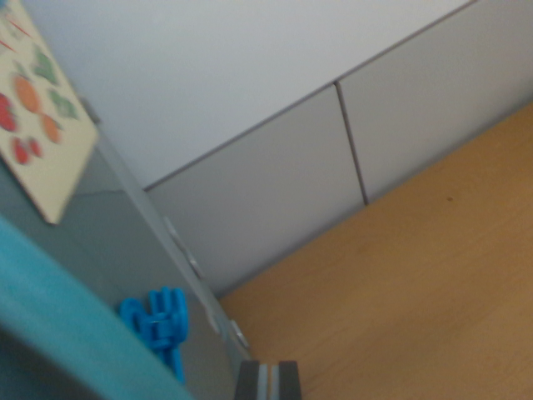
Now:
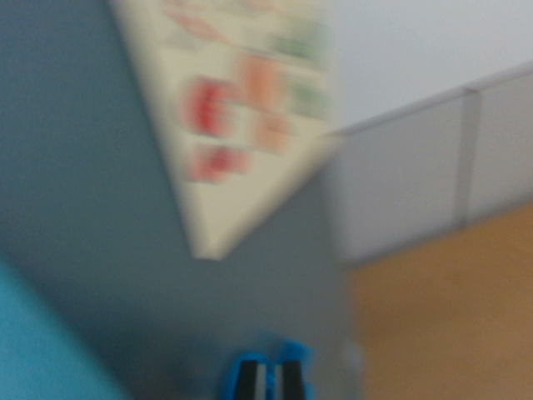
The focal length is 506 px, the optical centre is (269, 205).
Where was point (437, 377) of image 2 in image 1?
[371, 344]
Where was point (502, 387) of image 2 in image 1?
[427, 343]
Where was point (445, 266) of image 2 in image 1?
[374, 246]
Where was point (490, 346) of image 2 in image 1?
[414, 308]
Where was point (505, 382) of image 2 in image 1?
[429, 337]
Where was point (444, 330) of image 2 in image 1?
[375, 302]
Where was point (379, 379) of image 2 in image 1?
[321, 356]
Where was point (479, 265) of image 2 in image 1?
[402, 240]
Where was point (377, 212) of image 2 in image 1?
[301, 209]
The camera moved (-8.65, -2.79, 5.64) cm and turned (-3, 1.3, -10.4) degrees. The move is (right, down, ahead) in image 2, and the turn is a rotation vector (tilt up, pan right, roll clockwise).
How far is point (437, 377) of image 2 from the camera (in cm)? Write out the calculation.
Same point in image 1: (371, 344)
Lens distortion: small
Corrected for the turn = (371, 344) rotated by (3, -1.3, 10.4) degrees = (334, 330)
Shift in x = 334 − 437 = -103 px
Pixels from centre = 334 − 269 = 65 px
Depth = (focal length × move right − pixels from centre × move ahead) ÷ shift = (506 × (-8.65) − 65 × 5.64) ÷ (-103) = (-4376.9 − 366.6) ÷ (-103) = -4743.5 ÷ (-103) = 46.1 cm
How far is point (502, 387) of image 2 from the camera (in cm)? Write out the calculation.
Same point in image 1: (427, 343)
Lens distortion: small
Corrected for the turn = (427, 343) rotated by (3, -1.3, 10.4) degrees = (388, 339)
Shift in x = 388 − 502 = -114 px
Pixels from centre = 388 − 269 = 119 px
Depth = (focal length × move right − pixels from centre × move ahead) ÷ shift = (506 × (-8.65) − 119 × 5.64) ÷ (-114) = (-4376.9 − 671.16) ÷ (-114) = -5048.06 ÷ (-114) = 44.3 cm
